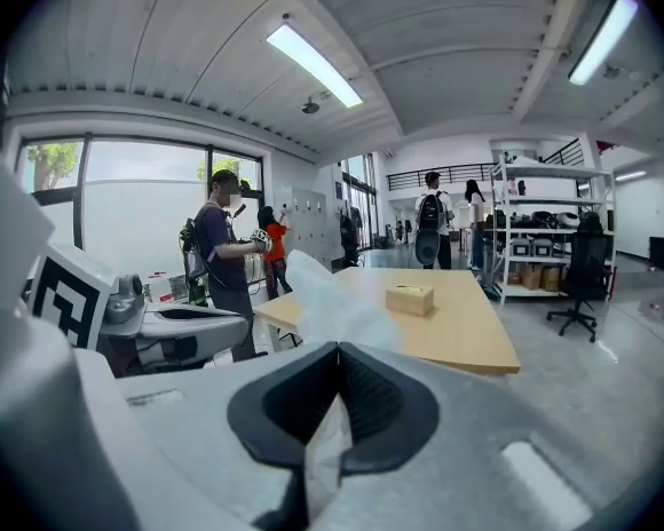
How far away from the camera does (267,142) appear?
220.5 cm

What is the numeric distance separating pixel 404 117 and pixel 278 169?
212.5cm

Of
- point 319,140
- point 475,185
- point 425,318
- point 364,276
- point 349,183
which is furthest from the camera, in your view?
point 349,183

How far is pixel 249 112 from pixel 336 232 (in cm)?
281.9

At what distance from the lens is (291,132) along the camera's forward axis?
7.474ft

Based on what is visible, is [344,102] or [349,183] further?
[349,183]

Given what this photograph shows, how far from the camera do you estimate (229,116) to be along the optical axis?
1643 mm

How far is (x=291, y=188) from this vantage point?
2.258 metres

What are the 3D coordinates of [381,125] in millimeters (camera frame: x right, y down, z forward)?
(765, -2205, 2188)

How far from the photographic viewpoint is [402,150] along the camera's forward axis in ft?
14.578

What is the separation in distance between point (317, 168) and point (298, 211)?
4.968 feet

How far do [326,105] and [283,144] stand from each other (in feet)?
3.300

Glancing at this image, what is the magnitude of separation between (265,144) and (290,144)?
1.578 feet

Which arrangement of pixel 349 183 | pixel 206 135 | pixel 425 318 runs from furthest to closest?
pixel 349 183 → pixel 206 135 → pixel 425 318

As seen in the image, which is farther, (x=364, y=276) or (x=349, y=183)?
(x=349, y=183)

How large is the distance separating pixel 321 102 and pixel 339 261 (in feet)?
9.839

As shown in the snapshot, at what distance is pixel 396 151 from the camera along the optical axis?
455.5 cm

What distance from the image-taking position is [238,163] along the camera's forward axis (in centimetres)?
225.5

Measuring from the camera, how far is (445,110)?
1.626 metres

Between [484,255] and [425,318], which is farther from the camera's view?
[484,255]

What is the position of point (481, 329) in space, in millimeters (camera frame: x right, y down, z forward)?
(464, 206, 422)

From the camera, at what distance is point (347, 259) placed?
3.734m

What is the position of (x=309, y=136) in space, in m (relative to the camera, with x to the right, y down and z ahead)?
(-0.395, -2.144, 2.468)
